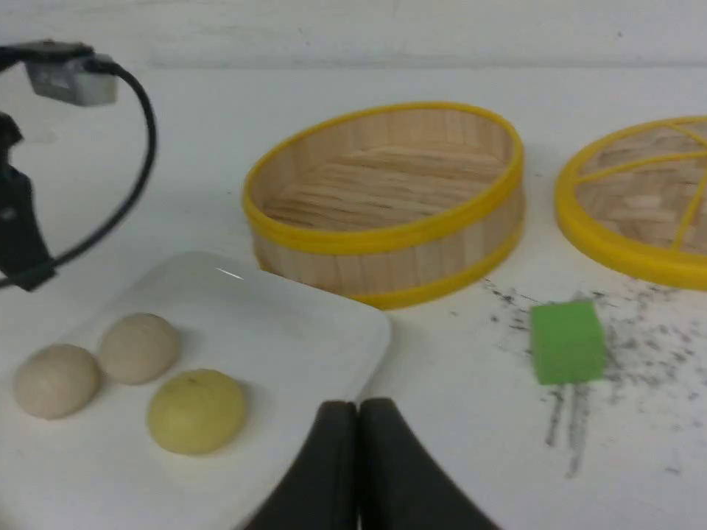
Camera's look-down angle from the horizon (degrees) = 34
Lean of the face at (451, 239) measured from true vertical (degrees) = 4
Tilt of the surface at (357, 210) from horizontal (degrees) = 2
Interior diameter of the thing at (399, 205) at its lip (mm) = 209
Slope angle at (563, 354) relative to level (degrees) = 89
